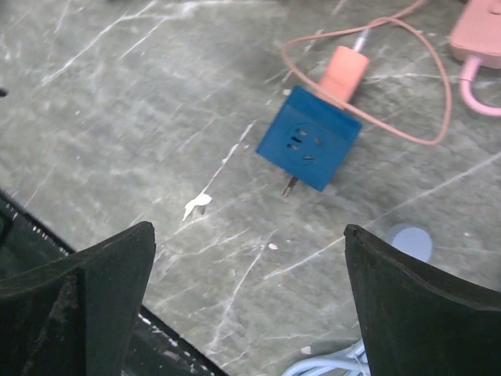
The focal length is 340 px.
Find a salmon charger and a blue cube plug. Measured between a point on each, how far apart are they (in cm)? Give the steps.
Salmon charger: at (343, 67), depth ≈ 25.2 cm
Blue cube plug: at (308, 138), depth ≈ 25.0 cm
Offset in the image plane ≈ 5.9 cm
Depth offset = 25.2 - 25.0 = 0.2 cm
Straight-line distance = √(offset in the image plane² + depth offset²) = √(5.9² + 0.2²) = 5.9 cm
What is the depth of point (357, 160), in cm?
30.4
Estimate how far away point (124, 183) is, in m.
0.337
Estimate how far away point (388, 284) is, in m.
0.095
